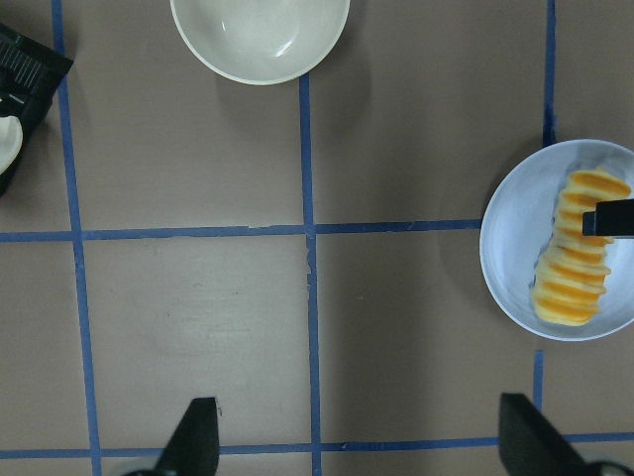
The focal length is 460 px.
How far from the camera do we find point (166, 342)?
0.488 meters

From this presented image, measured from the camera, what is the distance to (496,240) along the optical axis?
1.556 feet

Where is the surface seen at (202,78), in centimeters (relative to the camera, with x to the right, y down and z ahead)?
(-11.8, -15.8, 45.7)

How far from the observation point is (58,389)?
0.493m

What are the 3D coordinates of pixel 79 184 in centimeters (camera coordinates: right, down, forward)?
(-24.7, -5.3, 46.8)

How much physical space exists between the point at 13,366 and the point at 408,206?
0.454 m

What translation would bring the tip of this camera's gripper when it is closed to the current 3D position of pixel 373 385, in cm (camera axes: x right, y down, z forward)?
(4.5, 10.1, 33.5)

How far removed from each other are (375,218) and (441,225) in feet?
0.225

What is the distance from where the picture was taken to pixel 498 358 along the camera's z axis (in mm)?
494

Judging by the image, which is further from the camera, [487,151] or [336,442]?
[336,442]

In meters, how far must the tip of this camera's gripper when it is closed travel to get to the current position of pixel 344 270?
0.321

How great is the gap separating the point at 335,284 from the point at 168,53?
0.286 meters

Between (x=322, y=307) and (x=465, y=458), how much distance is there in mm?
233

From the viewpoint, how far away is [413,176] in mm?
470

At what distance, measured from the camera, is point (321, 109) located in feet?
1.513

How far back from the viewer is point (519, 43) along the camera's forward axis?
0.456 metres

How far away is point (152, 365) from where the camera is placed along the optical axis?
19.32 inches

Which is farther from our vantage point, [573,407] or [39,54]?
[573,407]

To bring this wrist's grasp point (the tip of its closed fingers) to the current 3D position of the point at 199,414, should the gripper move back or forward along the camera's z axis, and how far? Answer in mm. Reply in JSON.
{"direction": "back", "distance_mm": 28}

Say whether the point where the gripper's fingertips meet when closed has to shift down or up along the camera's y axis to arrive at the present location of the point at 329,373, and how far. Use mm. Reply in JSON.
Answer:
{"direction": "down", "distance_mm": 88}

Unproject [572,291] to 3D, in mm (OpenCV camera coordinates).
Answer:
(241, 52, 440)

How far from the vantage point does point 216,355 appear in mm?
490

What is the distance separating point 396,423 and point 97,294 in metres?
0.349

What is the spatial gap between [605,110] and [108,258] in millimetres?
534

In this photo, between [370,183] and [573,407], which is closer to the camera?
[370,183]
